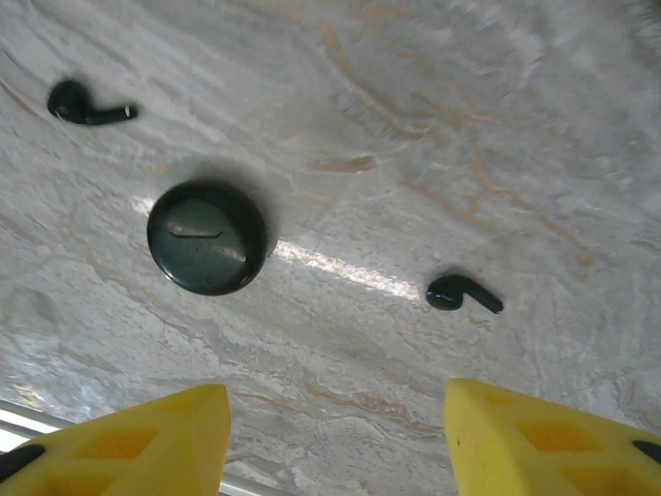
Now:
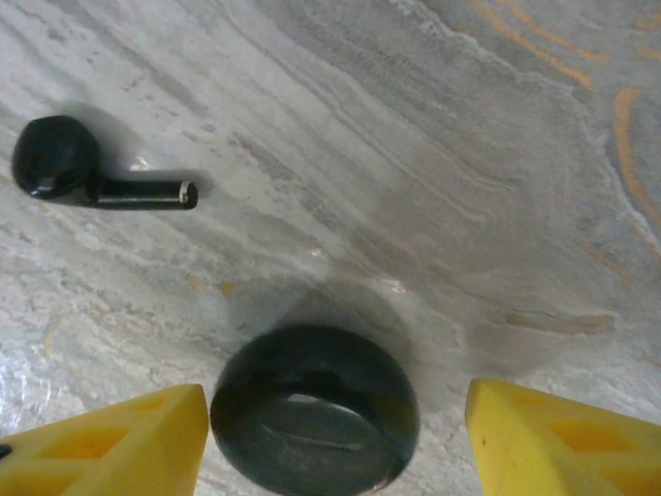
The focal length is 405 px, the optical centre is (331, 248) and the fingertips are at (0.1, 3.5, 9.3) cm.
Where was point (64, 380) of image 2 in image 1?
[82, 252]
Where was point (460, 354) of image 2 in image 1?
[296, 196]
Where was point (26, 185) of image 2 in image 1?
[53, 112]
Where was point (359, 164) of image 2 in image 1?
[211, 85]
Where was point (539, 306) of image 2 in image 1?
[329, 155]
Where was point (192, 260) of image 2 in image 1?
[141, 155]
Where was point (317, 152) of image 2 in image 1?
[190, 81]
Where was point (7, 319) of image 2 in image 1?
[49, 211]
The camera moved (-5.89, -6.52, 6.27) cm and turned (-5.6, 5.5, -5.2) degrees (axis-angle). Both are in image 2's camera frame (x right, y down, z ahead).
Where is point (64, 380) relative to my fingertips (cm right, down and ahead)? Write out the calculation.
Same point in image 1: (82, 252)
Lens distortion: small
Corrected for the turn = (82, 252) rotated by (5.6, -5.5, 5.2) degrees = (26, 185)
Shift in y = 185 - 380 = -195 px
Pixels from centre = 185 - 248 = -63 px
Depth = (focal length * move down - pixels from centre * move ahead) / shift = (405 * (-6.52) - (-63) * 6.27) / (-195) = (-2640.6 - (-395.01)) / (-195) = -2245.59 / (-195) = 11.5 cm
Right of the camera = (x - centre x) * depth / focal length = (64 - 331) * 11.5 / 405 = -7.6 cm
Down from the camera = (y - centre y) * depth / focal length = (380 - 248) * 11.5 / 405 = 3.7 cm
From the fingertips = (right, down, depth) - fingertips = (-7.6, 3.7, 11.5) - (0.1, 3.5, 9.3) = (-7.7, 0.2, 2.2) cm
Between the fingers? no
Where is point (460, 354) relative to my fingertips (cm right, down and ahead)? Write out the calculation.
Same point in image 1: (296, 196)
Lens distortion: small
Corrected for the turn = (296, 196) rotated by (5.6, -5.5, 5.2) degrees = (262, 149)
Shift in y = 149 - 354 = -205 px
Pixels from centre = 149 - 248 = -99 px
Depth = (focal length * move down - pixels from centre * move ahead) / shift = (405 * (-6.52) - (-99) * 6.27) / (-205) = (-2640.6 - (-620.73)) / (-205) = -2019.87 / (-205) = 9.9 cm
Right of the camera = (x - centre x) * depth / focal length = (460 - 331) * 9.9 / 405 = 3.2 cm
Down from the camera = (y - centre y) * depth / focal length = (354 - 248) * 9.9 / 405 = 2.6 cm
From the fingertips = (right, down, depth) - fingertips = (3.2, 2.6, 9.9) - (0.1, 3.5, 9.3) = (3.1, -0.9, 0.6) cm
Between the fingers? maybe
